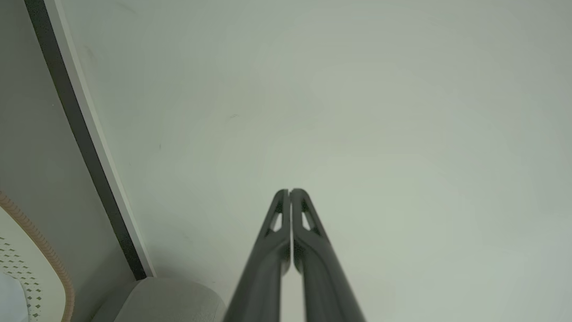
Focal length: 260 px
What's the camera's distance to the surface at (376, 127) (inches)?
22.8 inches
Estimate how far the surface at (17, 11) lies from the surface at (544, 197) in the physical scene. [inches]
48.5 inches
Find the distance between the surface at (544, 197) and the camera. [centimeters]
62.8 centimeters
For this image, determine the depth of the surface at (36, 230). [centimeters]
34.0 centimeters
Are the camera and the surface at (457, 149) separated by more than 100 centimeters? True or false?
False
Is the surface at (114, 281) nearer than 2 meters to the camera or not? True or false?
True
